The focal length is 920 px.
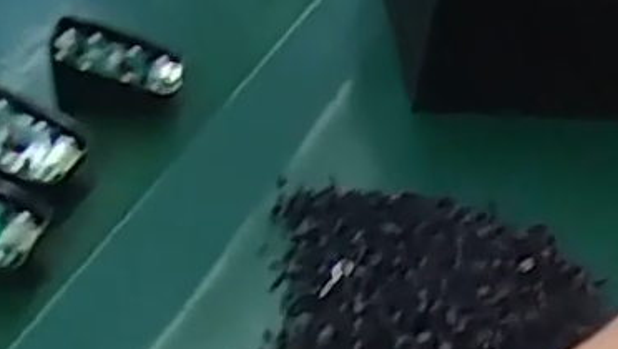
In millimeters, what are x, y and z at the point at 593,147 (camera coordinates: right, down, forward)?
(172, -17, 551)

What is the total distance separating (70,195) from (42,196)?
0.75 inches

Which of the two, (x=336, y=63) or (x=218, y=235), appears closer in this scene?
(x=336, y=63)

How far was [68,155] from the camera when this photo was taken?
43.1 cm

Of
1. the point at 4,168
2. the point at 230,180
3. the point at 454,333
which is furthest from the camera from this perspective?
the point at 230,180

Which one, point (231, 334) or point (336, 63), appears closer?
point (231, 334)

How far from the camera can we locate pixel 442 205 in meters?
0.439

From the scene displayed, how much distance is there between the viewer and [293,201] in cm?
44.7

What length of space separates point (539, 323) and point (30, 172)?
238 mm

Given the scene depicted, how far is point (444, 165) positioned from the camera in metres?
0.560

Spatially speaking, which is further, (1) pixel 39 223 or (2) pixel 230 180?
(2) pixel 230 180

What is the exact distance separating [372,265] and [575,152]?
20.4 cm

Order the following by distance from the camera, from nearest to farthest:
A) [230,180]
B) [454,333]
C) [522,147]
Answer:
[454,333] < [522,147] < [230,180]

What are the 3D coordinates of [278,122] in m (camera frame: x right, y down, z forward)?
(-0.019, -0.033, 0.577)

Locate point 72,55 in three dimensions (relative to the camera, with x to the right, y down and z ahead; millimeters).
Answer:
(-120, -60, 474)

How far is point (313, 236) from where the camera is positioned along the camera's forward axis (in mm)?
424

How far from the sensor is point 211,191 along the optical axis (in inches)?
24.89

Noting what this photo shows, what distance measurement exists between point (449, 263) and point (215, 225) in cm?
27.8

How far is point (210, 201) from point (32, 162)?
0.706ft

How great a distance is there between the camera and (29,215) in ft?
1.334

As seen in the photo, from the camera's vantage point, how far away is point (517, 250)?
0.421 meters

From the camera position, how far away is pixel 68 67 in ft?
1.548

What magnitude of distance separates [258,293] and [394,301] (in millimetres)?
61
